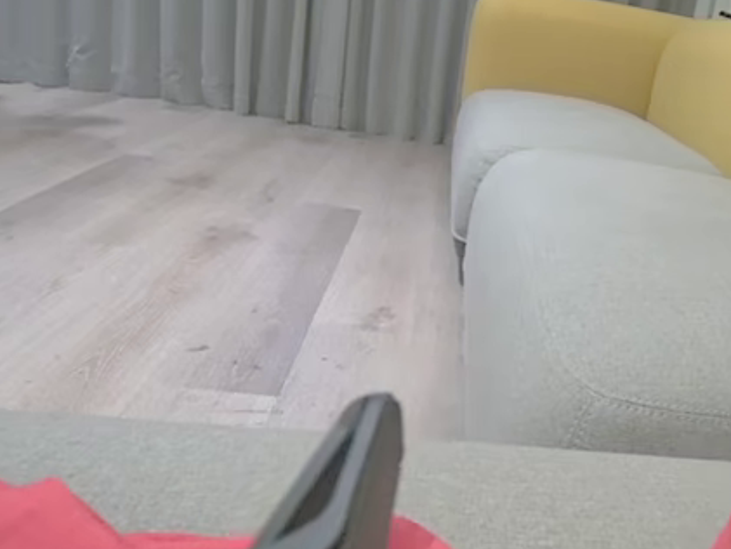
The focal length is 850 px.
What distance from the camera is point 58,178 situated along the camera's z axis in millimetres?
2362

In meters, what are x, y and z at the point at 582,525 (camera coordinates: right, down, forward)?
(0.090, 0.105, 0.342)

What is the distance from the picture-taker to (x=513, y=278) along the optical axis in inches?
36.21

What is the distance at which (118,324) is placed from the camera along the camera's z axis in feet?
4.906

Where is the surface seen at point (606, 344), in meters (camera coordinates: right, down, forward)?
(0.189, 0.055, 0.652)

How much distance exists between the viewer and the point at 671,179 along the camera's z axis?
131.2cm

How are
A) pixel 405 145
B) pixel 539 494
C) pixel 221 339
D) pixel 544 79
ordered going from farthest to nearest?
pixel 405 145, pixel 544 79, pixel 221 339, pixel 539 494

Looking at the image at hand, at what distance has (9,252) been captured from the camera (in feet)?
5.830

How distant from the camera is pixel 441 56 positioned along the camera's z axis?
357.6 centimetres

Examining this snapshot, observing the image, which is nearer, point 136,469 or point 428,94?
point 136,469

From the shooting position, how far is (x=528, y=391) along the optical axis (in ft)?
2.185

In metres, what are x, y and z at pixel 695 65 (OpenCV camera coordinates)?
(0.885, -0.576, 2.228)

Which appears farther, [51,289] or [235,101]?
[235,101]

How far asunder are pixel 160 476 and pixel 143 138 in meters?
2.709

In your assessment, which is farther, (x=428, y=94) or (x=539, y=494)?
(x=428, y=94)

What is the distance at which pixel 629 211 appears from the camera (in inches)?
40.60

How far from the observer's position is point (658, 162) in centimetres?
161.5

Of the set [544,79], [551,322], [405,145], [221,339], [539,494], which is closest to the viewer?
[539,494]

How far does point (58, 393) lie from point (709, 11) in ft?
9.509

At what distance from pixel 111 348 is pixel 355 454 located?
1.361m

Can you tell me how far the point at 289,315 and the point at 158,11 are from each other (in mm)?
2397

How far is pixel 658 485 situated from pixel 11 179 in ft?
7.114

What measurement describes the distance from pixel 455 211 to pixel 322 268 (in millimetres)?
314
